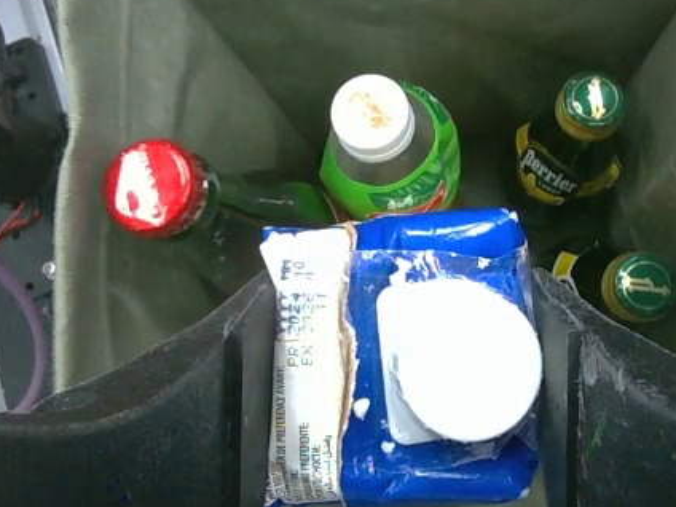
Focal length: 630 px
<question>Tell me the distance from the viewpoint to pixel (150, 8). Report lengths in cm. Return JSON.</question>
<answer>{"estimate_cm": 21.3}</answer>
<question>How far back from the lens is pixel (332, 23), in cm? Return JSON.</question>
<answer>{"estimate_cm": 27.9}</answer>
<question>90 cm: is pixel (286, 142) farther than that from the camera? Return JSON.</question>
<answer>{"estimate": false}</answer>
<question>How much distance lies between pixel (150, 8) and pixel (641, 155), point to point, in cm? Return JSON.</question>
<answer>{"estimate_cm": 23.4}</answer>
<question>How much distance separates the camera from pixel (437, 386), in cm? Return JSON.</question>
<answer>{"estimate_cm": 11.0}</answer>
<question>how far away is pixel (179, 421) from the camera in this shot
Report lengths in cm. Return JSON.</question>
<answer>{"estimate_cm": 8.0}</answer>
